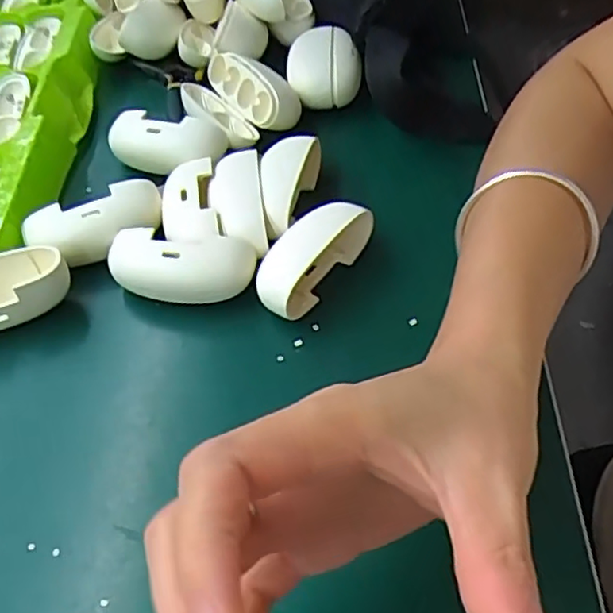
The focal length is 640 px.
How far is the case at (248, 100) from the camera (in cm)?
37.6
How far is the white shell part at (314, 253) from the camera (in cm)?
30.7
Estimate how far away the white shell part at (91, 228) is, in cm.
31.9
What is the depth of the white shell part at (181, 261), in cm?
30.3
